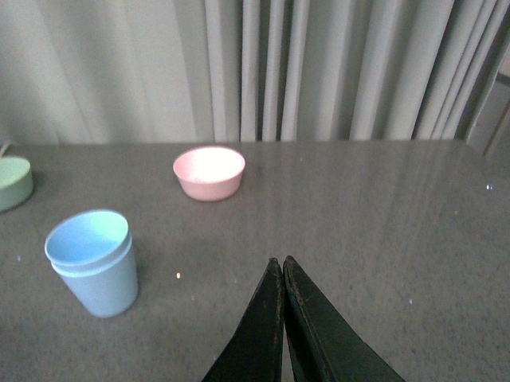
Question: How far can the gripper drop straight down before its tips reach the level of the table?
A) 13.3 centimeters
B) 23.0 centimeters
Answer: B)

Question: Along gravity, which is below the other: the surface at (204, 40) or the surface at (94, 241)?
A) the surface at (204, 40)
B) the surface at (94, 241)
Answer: B)

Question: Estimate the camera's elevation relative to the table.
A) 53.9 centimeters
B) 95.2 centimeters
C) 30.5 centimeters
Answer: C)

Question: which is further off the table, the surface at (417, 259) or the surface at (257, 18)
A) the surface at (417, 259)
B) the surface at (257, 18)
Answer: B)

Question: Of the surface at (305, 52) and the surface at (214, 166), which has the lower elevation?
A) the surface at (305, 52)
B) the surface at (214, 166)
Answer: B)

